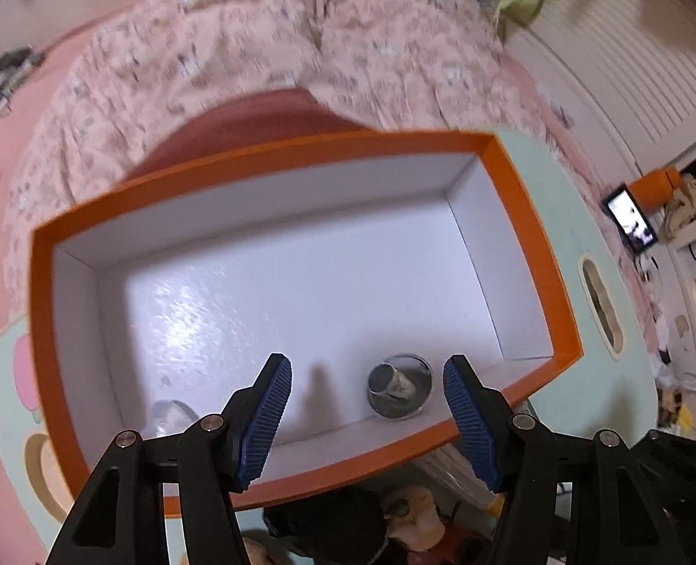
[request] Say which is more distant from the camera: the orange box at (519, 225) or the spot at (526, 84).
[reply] the spot at (526, 84)
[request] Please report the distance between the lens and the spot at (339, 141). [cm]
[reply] 12.1cm
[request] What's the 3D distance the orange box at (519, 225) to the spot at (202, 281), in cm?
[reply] 17.1cm
